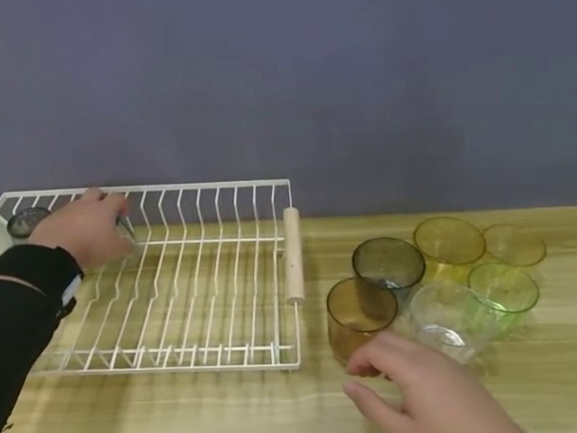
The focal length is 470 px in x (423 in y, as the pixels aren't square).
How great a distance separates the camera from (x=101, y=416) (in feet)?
1.694

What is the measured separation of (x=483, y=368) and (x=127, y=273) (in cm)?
44.8

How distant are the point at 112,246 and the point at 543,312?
51.6 cm

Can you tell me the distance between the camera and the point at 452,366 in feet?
1.204

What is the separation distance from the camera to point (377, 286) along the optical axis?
0.530 meters

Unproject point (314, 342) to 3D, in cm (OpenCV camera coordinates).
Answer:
(3.1, 16.9, 57.6)

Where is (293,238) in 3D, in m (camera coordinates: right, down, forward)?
(0.006, 0.027, 0.526)

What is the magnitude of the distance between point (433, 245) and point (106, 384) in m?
0.448

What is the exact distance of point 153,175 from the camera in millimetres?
647

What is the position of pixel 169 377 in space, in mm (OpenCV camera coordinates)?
(-138, 205, 545)

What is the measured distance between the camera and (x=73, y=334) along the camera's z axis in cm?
58.0

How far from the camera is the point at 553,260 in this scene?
2.186 ft

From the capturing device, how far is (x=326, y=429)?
19.67 inches

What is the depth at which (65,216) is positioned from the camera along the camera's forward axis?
511 millimetres

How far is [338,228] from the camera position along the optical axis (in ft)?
2.358
